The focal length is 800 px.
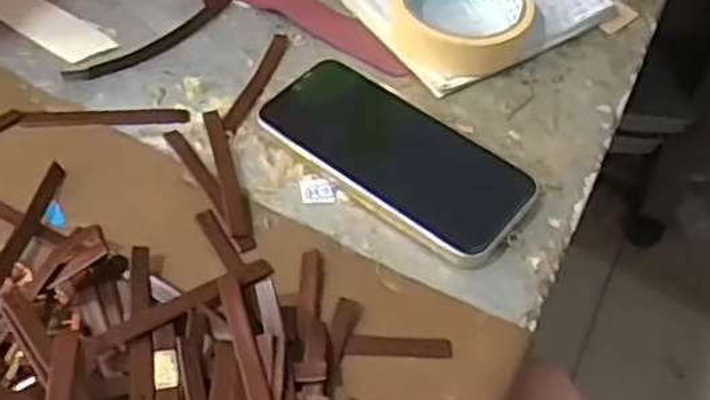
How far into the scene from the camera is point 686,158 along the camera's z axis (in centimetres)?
148.9

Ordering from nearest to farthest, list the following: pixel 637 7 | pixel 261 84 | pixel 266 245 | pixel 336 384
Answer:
pixel 336 384, pixel 266 245, pixel 261 84, pixel 637 7

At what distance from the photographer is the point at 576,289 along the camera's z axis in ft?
4.265

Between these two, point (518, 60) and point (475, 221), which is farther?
point (518, 60)

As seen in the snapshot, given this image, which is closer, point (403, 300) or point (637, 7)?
point (403, 300)

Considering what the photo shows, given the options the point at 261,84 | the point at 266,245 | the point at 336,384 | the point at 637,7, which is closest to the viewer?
the point at 336,384

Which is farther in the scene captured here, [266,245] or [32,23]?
[32,23]

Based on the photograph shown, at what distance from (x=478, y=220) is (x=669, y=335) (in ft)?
3.123

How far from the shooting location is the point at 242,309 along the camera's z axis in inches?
14.94

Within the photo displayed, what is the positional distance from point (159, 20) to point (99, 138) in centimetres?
11.1

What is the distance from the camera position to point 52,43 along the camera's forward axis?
50.8cm

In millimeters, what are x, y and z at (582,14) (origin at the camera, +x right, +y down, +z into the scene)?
(156, -128, 554)

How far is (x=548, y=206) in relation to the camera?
46.0cm

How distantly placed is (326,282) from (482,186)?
10.5 centimetres

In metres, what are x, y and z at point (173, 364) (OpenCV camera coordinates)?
(-0.082, 0.074, 0.360)

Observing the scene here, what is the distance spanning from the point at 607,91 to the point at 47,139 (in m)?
0.346

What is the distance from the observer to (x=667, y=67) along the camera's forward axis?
1.464m

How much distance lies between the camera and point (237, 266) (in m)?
0.414

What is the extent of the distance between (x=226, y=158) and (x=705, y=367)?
1034 millimetres

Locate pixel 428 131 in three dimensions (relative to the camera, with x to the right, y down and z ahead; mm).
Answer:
(43, -40, 469)

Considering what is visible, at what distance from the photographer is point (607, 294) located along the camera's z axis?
1.295 m

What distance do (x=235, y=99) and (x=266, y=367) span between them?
188 millimetres

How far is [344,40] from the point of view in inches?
20.92
